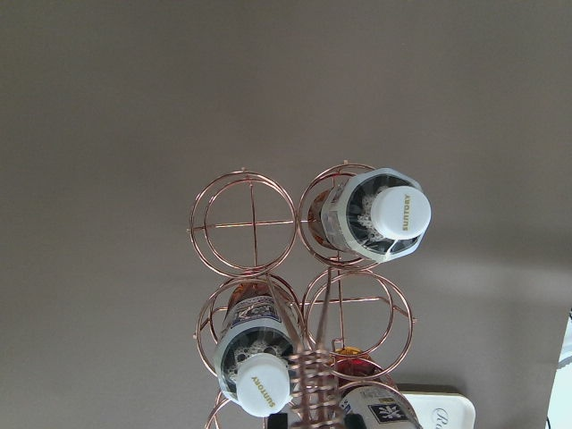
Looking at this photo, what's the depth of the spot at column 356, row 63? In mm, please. 541 millimeters
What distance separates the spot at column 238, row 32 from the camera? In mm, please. 514 millimeters
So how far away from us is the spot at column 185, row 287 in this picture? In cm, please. 54.7 centimeters
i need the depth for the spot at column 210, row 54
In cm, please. 51.3 centimeters
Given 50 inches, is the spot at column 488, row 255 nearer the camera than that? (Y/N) Y
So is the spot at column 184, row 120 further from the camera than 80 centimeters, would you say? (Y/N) N
